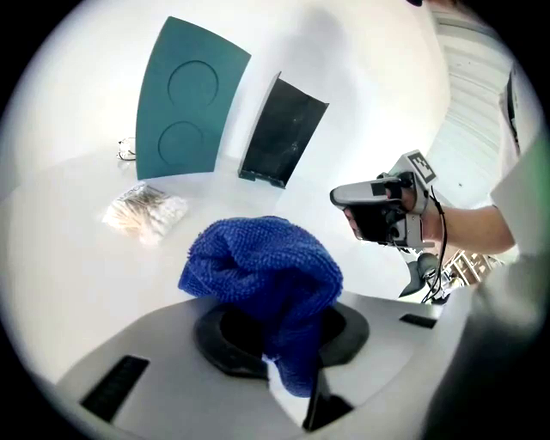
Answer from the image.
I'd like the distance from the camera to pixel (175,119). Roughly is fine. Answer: 0.13 meters
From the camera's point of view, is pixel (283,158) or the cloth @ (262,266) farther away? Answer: pixel (283,158)
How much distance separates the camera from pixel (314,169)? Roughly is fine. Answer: 0.52 meters
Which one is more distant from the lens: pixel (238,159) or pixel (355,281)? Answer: pixel (238,159)
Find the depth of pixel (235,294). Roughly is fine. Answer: 0.06 meters
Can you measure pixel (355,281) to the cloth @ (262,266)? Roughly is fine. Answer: 0.20 meters
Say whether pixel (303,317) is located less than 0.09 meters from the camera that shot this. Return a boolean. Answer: true
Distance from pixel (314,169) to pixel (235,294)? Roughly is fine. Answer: 0.55 meters
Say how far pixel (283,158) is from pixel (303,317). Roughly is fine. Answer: 0.33 meters
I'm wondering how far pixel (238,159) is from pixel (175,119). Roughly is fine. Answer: 0.24 meters
